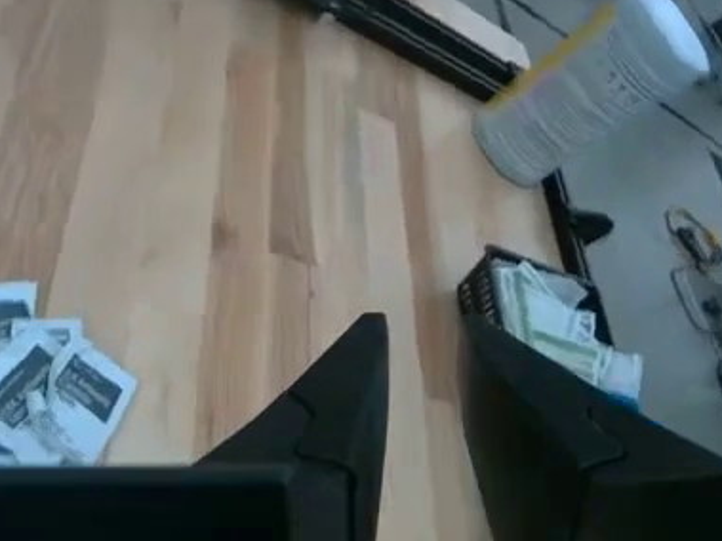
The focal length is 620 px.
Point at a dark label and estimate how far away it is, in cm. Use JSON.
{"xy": [82, 383], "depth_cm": 30.5}
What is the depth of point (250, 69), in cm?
50.5
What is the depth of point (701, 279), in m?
3.213
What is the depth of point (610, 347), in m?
0.552
